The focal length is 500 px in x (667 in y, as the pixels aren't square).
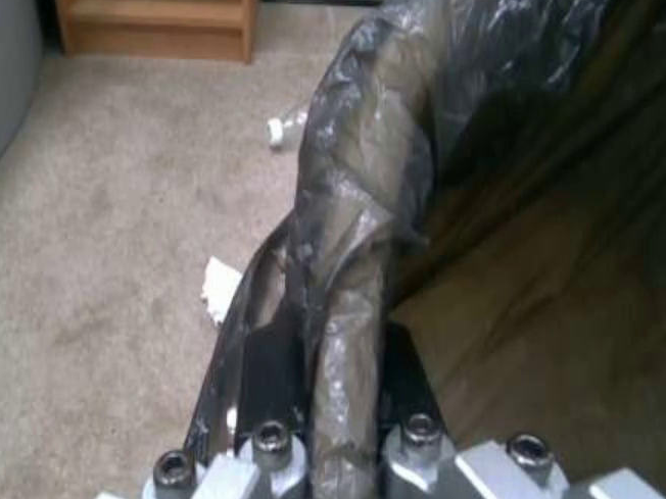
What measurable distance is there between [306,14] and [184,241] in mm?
733

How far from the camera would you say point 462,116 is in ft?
0.446

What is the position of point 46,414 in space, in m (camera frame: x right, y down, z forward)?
(-0.301, 0.130, 0.496)

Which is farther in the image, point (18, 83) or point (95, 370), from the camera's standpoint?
point (18, 83)

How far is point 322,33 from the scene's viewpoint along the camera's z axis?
3.960 feet

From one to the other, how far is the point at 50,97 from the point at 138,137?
204 mm

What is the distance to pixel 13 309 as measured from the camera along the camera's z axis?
1.887 ft

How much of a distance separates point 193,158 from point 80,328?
1.048 feet

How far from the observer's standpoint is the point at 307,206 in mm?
124

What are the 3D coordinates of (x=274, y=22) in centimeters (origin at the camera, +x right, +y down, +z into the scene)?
(-13.9, -39.9, 122.1)

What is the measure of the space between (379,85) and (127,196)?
0.692m

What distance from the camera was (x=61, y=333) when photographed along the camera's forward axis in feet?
1.853

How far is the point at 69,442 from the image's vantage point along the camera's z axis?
48.0 cm

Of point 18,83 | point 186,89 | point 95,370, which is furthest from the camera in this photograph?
point 186,89

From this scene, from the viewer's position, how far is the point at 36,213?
0.686 metres

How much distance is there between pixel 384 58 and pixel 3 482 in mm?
500

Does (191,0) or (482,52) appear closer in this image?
(482,52)

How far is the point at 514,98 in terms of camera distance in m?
0.140

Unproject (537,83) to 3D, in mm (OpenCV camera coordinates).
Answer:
(53, -32, 141)

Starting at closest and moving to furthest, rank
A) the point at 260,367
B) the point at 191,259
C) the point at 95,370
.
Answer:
the point at 260,367
the point at 95,370
the point at 191,259

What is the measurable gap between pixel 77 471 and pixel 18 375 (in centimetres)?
12.7

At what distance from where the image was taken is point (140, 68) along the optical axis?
100.7 centimetres

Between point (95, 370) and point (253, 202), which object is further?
point (253, 202)
